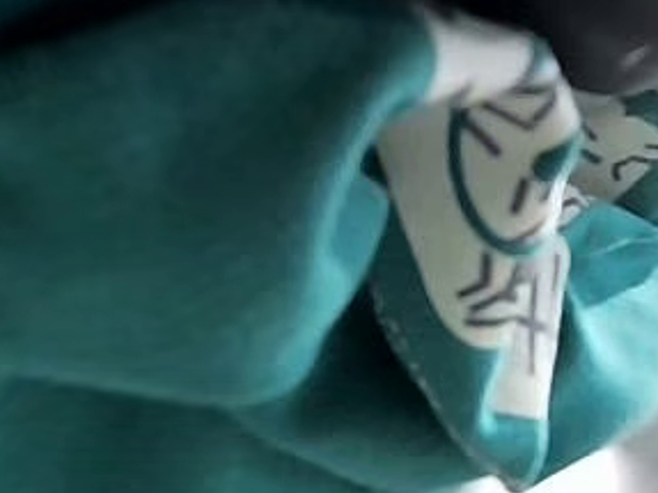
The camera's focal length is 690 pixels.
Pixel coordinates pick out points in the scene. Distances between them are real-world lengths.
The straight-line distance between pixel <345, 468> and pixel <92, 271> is 4 cm.
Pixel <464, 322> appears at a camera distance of 8 cm.
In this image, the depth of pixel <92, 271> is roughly 6 cm.
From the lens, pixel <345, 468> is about 9 cm away.
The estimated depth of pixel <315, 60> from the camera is 6 cm.
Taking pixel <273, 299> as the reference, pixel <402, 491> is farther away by 3 cm.
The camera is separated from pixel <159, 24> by 6 cm.
